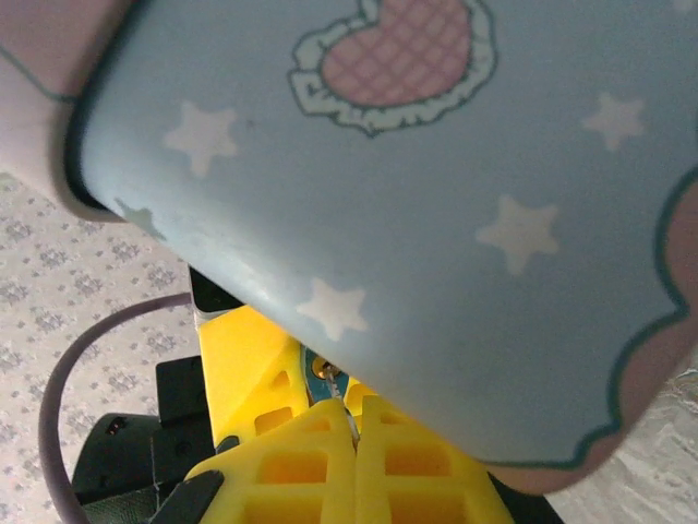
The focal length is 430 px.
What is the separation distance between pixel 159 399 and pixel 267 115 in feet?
0.49

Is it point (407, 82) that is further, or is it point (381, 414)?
point (381, 414)

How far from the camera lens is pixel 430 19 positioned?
0.132ft

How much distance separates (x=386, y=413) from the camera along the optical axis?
8.4 cm

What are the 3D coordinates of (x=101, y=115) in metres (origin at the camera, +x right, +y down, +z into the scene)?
(-0.026, -0.016, 0.045)

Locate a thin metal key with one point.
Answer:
(335, 388)

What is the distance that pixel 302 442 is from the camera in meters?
0.07

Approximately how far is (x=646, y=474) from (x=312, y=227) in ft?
0.66

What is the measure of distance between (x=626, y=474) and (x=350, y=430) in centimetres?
17.3

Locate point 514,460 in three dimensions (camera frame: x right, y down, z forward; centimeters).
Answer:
(1.9, 2.3, 4.9)

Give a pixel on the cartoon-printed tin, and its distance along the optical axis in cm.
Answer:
(436, 195), 4.1 cm

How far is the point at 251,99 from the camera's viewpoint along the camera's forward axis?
0.135 ft

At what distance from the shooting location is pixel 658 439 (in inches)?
6.41

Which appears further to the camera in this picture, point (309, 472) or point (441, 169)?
point (309, 472)

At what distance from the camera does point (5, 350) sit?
0.72 metres

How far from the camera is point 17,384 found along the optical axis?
2.330 ft

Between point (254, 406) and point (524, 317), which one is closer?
point (524, 317)

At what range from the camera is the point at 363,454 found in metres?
0.07

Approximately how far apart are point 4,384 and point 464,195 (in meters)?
0.92
